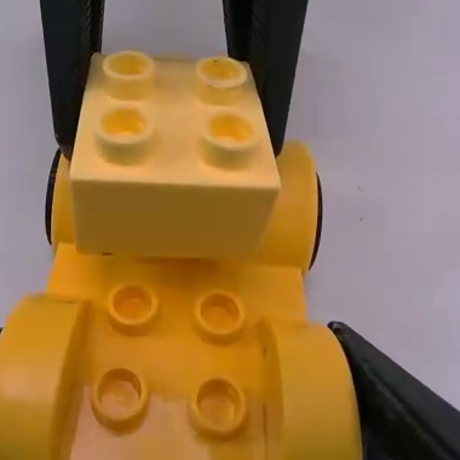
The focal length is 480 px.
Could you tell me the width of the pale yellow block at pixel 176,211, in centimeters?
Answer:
roughly 3.4 cm
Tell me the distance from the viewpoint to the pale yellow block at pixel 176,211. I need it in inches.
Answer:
Its depth is about 3.1 in.
